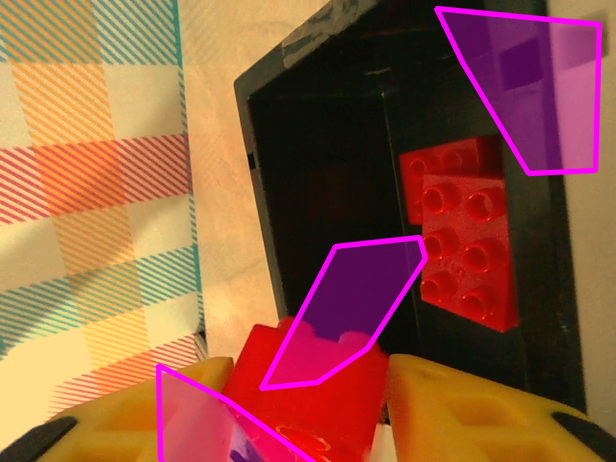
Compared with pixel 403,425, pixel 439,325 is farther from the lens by 116 mm.
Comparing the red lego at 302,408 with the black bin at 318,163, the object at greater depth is the black bin.
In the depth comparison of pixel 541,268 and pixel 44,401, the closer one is pixel 541,268.
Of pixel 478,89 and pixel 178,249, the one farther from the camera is pixel 178,249.
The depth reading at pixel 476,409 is 71 mm.
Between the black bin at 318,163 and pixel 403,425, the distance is 119 mm.
